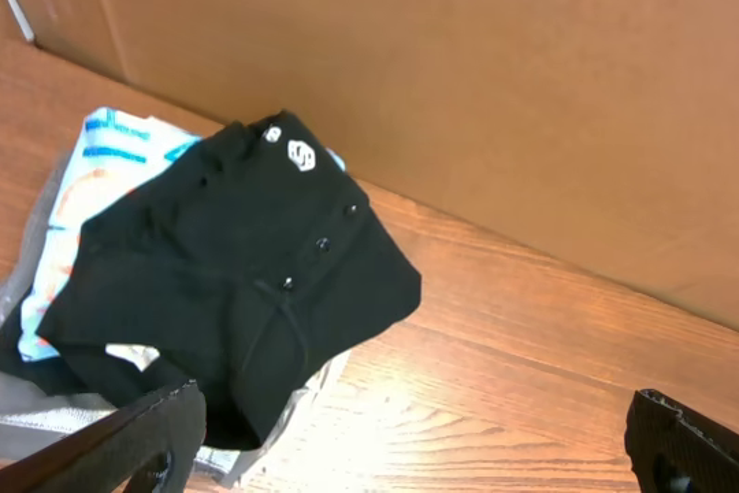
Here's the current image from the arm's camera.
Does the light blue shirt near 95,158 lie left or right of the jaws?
left
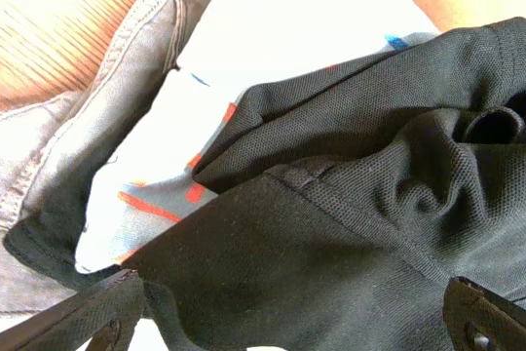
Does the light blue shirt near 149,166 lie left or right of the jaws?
left
